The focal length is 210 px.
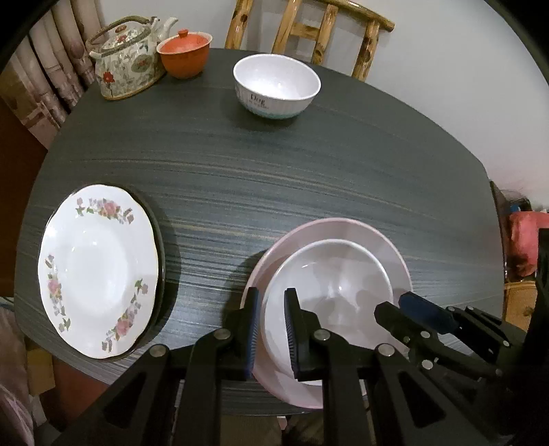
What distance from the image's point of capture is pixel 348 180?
0.264m

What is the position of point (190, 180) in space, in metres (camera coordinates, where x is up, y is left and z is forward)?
(0.064, 0.092, 0.225)

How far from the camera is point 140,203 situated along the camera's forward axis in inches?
6.84

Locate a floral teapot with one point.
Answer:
(125,60)

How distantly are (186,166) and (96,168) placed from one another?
14.0 centimetres

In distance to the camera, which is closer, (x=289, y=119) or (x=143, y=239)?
(x=143, y=239)

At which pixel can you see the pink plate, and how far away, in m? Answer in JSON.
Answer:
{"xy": [364, 233], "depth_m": 0.157}

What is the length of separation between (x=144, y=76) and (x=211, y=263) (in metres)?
0.322

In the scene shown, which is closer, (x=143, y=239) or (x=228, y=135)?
(x=143, y=239)

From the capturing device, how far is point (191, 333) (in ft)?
0.621

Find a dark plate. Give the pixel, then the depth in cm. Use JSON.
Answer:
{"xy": [158, 234], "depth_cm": 17.4}

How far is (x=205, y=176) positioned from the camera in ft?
0.752

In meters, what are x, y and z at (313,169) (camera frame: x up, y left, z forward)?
(0.085, -0.054, 0.257)

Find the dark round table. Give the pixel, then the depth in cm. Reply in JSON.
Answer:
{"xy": [275, 178], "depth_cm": 24.4}

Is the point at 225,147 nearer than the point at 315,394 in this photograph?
No

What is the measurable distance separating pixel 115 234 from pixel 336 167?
0.281 m

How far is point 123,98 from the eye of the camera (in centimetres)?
23.3

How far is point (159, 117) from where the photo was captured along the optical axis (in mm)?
236

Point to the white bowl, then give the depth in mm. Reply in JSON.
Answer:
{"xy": [329, 285], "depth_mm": 177}

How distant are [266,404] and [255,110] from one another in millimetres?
355

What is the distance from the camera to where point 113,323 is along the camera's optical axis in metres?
0.149

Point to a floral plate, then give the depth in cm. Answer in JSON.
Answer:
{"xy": [100, 261], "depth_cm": 16.8}

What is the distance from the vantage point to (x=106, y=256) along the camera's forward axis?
6.72 inches
